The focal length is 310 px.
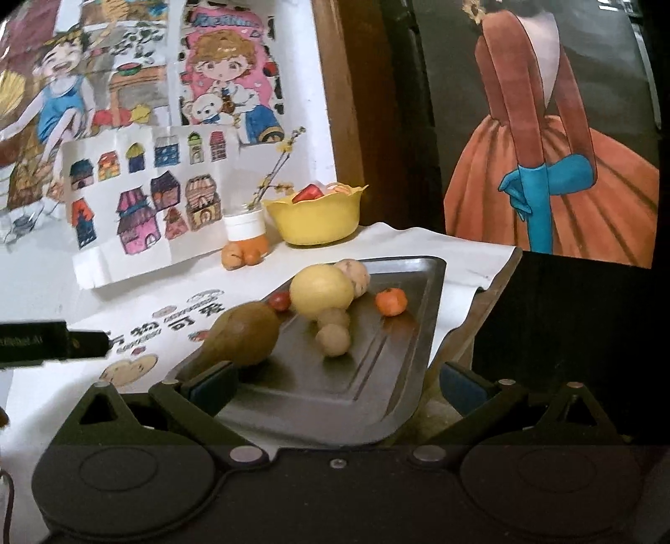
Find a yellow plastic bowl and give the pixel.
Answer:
(316, 218)

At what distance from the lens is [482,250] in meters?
0.47

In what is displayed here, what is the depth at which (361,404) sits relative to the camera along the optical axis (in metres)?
0.18

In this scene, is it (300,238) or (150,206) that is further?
(300,238)

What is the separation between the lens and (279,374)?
235 mm

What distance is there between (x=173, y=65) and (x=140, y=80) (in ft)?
0.24

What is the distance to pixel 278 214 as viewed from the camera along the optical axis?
57.1cm

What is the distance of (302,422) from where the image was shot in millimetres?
176

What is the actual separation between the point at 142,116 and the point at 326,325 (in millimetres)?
503

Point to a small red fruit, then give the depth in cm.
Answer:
(279, 300), 34.3 cm

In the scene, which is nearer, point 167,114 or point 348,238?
point 167,114

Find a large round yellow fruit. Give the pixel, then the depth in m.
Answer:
[321,292], 0.287 m

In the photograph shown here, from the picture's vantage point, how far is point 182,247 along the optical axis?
0.52 metres

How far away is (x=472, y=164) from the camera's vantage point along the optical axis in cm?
69.7

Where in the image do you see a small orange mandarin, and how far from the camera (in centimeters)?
(390, 301), 28.0 centimeters

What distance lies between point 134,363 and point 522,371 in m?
0.95

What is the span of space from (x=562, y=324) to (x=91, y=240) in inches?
41.88

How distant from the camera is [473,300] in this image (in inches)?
11.89

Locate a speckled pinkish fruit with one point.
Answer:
(356, 274)

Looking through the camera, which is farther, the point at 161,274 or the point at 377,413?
the point at 161,274

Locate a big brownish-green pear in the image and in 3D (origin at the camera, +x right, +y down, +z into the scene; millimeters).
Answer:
[245,335], at (-71, 38, 230)

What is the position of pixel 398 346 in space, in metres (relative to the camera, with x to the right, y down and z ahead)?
(0.047, 0.048, 0.240)

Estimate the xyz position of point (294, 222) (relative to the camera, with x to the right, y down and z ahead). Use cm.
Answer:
(-8.1, -11.9, 57.0)
